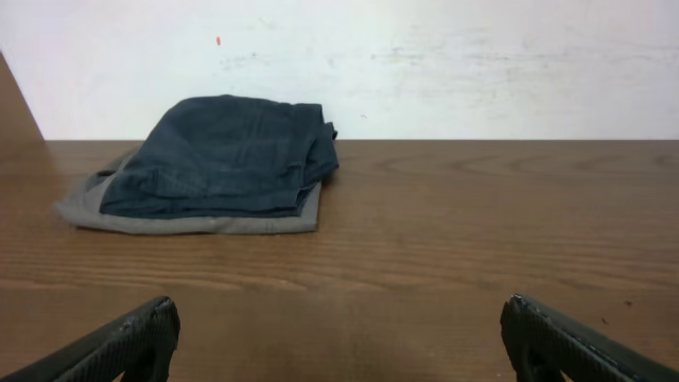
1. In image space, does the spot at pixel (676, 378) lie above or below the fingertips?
below
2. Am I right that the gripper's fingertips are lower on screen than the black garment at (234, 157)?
yes
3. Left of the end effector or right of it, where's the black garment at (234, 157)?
left
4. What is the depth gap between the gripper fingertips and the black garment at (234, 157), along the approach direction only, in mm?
354
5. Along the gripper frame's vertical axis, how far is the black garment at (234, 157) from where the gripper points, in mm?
down 87
